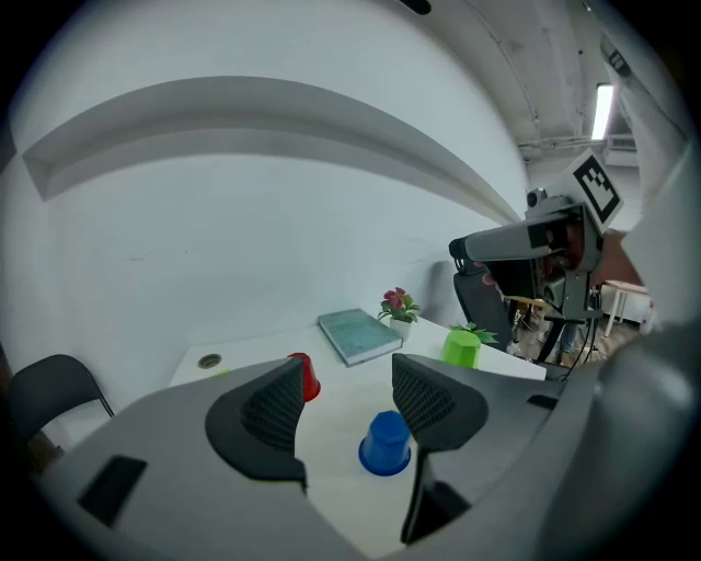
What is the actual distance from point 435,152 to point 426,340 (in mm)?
800

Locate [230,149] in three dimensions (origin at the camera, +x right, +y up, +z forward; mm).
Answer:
(-347, 375, 345)

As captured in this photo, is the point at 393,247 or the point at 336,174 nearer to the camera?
the point at 336,174

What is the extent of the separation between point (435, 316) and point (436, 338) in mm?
564

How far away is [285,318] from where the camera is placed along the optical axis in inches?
20.31

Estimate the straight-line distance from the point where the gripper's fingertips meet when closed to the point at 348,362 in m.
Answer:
0.29

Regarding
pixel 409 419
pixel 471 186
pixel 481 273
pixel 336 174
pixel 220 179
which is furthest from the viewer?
pixel 471 186

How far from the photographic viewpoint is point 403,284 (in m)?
0.76

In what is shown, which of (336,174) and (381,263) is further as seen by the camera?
(381,263)

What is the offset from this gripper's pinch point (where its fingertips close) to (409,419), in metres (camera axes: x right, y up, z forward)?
(0.025, -0.026, -0.037)

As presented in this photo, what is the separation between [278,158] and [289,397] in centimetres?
58.3

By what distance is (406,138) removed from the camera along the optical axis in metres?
0.53

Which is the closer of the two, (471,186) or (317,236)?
(317,236)

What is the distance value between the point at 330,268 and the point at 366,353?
0.30 meters

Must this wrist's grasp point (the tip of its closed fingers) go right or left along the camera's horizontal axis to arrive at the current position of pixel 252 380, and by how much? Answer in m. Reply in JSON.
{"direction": "left", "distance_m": 0.050}

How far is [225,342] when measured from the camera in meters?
0.42

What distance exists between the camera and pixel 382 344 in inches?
15.75

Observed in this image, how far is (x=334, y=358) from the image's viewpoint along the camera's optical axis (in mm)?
394

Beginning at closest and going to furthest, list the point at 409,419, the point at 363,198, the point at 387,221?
the point at 409,419, the point at 363,198, the point at 387,221

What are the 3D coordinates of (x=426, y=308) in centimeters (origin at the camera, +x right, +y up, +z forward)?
(43.8, -17.4, 89.0)

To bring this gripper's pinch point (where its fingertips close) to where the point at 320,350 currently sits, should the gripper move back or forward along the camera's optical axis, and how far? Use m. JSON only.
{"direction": "forward", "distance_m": 0.320}

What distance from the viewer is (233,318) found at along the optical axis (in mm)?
435

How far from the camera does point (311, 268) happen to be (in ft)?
1.75

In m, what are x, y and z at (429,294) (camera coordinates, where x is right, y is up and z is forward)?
(0.453, -0.091, 0.884)

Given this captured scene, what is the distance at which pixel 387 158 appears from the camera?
60.5 centimetres

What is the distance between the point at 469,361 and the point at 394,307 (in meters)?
0.28

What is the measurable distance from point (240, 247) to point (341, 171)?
1.364 ft
